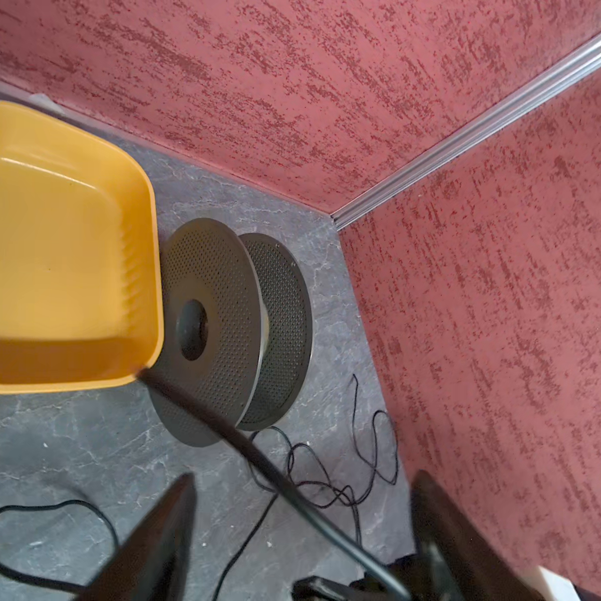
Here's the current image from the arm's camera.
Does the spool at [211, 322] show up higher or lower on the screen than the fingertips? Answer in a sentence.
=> The spool at [211, 322] is higher in the image.
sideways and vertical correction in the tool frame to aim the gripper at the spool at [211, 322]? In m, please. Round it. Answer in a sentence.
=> The sideways and vertical offset from the gripper's axis to the spool at [211, 322] is 0.08m to the left and 0.07m down.
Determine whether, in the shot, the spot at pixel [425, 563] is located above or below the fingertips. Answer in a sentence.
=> In the shot, the spot at pixel [425, 563] is below the fingertips.
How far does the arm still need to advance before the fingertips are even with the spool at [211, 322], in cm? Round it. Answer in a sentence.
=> The along-axis distance from the fingertips to the spool at [211, 322] works out to 20cm.
